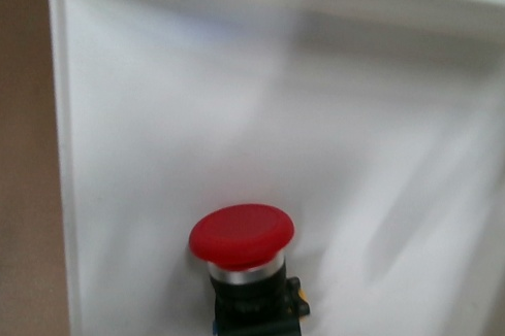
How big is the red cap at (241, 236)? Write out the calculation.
True size ≈ 3.9 cm
Edge pixels: (193, 251), (291, 221)
Apparent size = √((291 − 193)² + (251 − 221)²) = 102 px
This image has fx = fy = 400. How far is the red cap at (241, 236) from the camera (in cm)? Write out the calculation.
Depth = focal length × true size ÷ apparent size = 400 × 3.9 ÷ 102 = 15.3 cm
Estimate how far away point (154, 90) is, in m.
0.14
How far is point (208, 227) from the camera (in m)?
0.15
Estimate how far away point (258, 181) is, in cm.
16.3
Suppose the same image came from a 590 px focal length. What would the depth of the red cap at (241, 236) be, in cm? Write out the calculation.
Depth = focal length × true size ÷ apparent size = 590 × 3.9 ÷ 102 = 22.6 cm
